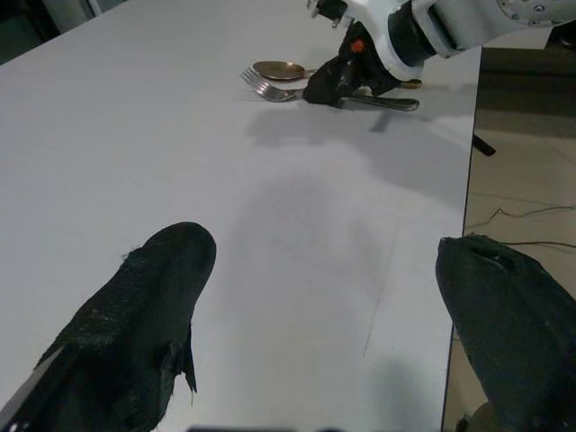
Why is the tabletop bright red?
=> It isn't; it's white.
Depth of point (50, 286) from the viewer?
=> Approx. 248 millimeters
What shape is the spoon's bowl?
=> Oval
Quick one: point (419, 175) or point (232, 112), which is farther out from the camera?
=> Point (232, 112)
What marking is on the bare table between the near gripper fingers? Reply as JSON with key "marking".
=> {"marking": "thin line or scratch"}
